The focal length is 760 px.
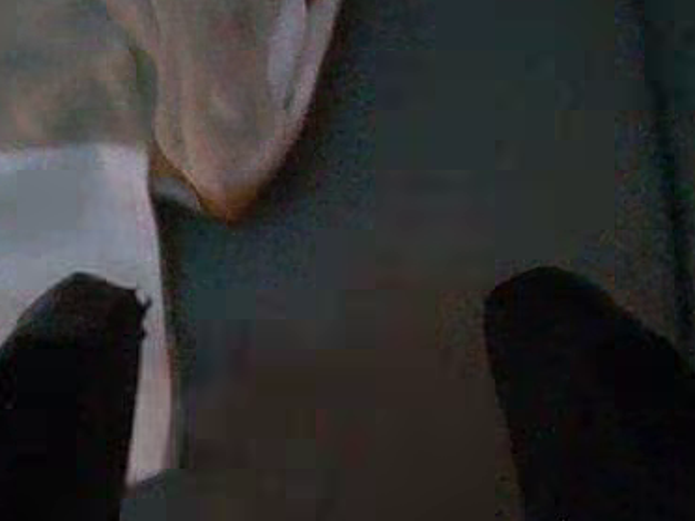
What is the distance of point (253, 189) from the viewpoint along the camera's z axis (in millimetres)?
184

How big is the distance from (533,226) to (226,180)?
8.2cm

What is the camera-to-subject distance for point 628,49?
229 millimetres

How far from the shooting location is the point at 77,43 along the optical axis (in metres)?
0.162

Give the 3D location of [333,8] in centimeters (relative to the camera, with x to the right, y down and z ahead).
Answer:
(-0.4, -6.7, 20.0)

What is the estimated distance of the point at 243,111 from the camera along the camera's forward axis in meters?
0.174

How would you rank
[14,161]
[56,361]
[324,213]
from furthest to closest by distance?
1. [324,213]
2. [14,161]
3. [56,361]

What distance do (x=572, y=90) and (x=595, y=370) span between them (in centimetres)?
15.8

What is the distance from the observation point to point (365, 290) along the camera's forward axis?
0.621 feet

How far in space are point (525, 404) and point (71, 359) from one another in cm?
5.4

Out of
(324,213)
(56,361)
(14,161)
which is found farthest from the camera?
(324,213)

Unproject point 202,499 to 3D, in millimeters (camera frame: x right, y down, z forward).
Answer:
(-37, 61, 188)

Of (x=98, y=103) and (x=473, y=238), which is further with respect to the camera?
(x=473, y=238)

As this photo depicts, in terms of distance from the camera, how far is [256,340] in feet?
0.604

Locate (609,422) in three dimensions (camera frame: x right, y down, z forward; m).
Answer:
(0.024, 0.015, 0.073)

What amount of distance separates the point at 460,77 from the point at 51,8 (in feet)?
0.370

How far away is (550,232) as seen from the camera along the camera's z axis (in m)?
0.203

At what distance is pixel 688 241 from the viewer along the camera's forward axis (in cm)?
21.4

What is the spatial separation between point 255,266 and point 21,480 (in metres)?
0.128

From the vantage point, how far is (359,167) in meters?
0.201

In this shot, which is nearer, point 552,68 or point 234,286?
point 234,286

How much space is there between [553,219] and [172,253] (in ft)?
0.327

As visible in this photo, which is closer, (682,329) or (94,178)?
(94,178)
